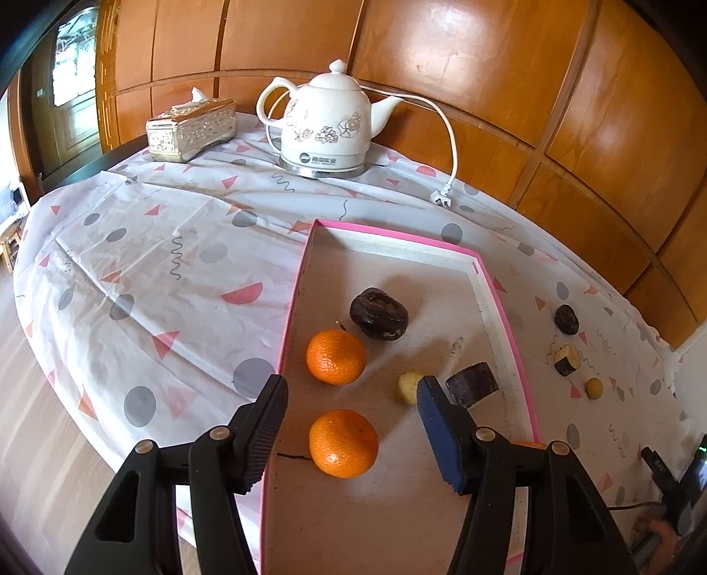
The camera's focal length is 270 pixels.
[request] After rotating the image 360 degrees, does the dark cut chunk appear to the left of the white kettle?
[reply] No.
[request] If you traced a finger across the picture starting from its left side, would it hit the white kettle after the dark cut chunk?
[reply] No.
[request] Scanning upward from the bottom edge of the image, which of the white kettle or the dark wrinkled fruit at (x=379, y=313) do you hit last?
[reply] The white kettle.
